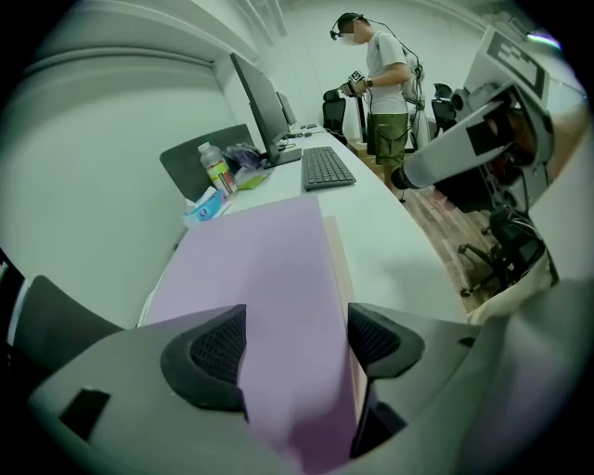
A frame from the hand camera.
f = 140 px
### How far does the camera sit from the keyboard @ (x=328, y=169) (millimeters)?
Approx. 384mm

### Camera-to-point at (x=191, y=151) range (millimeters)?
Approx. 385mm

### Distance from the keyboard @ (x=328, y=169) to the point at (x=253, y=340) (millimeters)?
Approx. 423mm

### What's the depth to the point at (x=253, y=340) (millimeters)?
Approx. 80mm

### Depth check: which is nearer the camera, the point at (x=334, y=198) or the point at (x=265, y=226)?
The point at (x=265, y=226)

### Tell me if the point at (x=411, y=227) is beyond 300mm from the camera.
Nope

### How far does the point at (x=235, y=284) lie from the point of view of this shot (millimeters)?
Approx. 108mm

